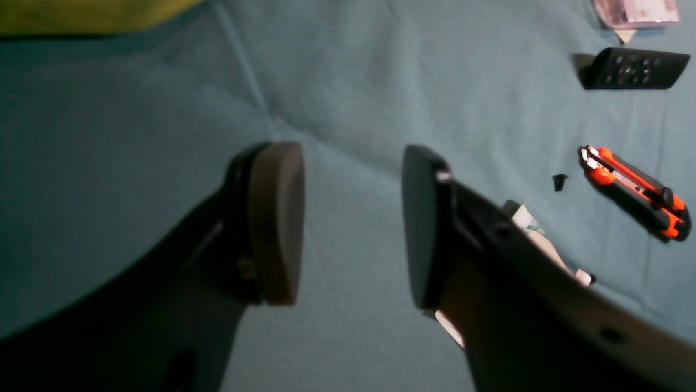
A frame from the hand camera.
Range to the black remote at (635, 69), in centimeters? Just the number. 37.4
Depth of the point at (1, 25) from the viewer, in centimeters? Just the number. 16.8
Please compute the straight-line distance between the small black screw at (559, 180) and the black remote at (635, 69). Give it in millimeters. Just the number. 156
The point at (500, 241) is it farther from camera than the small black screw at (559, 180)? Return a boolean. false
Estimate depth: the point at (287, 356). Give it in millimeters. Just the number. 217
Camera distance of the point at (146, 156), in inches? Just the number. 7.8
